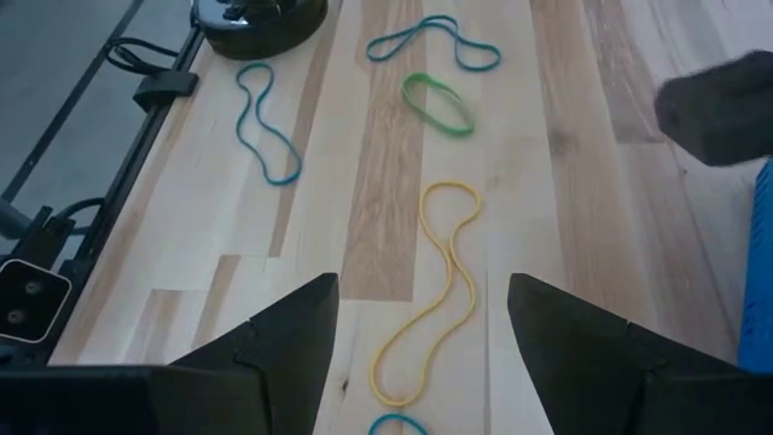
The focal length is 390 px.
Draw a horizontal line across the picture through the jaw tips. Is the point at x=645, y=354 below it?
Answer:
Yes
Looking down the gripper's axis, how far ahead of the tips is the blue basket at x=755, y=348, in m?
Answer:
0.048 meters
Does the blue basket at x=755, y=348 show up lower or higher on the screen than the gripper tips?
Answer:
Lower
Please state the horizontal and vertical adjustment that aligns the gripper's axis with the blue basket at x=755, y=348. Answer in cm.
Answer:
Right by 15.5 centimeters and down by 6.0 centimeters
